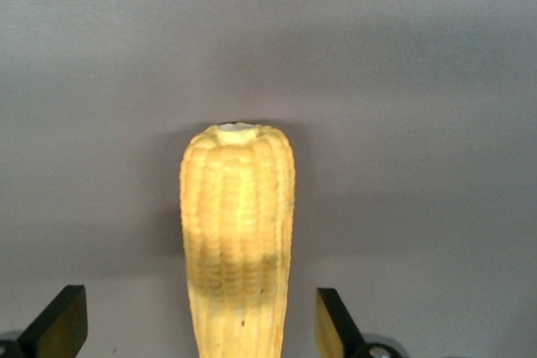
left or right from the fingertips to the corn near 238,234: right
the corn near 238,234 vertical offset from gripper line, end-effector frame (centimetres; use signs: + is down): -2.8
